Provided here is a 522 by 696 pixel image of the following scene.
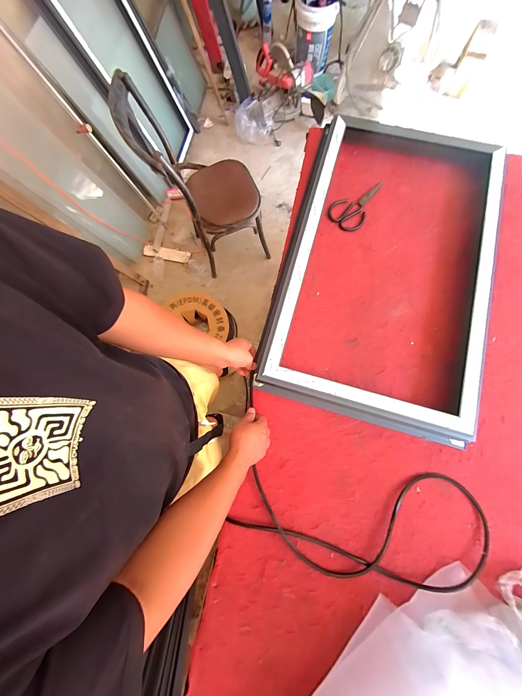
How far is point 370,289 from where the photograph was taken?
69.5 cm

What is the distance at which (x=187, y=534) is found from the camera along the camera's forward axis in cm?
34.2

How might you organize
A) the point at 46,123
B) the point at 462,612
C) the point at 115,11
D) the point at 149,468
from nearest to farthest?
the point at 149,468
the point at 462,612
the point at 46,123
the point at 115,11

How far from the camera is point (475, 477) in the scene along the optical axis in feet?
1.924

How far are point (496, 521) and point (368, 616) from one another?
38.4 cm

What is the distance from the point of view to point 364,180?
0.757m

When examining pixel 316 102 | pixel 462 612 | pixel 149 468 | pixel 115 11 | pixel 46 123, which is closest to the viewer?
pixel 149 468

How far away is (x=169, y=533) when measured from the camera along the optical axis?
0.338 metres

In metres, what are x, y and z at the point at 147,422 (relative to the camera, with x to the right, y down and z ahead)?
(-0.156, 0.102, 0.317)

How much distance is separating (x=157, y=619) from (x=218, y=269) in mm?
1626

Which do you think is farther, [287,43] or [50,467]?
[287,43]

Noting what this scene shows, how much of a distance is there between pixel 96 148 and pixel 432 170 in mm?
1578

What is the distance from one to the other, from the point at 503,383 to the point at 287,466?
2.058 feet

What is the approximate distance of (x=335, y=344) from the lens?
26.07 inches

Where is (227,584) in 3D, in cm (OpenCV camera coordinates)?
(-8.0, 56.0, 54.7)

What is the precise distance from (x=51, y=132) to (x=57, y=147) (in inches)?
2.75

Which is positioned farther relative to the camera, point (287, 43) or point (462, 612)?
point (287, 43)

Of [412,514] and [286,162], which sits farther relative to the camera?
[286,162]

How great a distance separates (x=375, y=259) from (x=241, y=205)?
0.800m

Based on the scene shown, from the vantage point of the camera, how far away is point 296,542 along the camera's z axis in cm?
56.2

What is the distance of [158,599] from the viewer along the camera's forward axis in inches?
11.16

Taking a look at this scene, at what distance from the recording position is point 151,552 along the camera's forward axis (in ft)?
1.035

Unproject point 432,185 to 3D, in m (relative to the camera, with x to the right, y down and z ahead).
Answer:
(0.549, -0.521, 0.742)
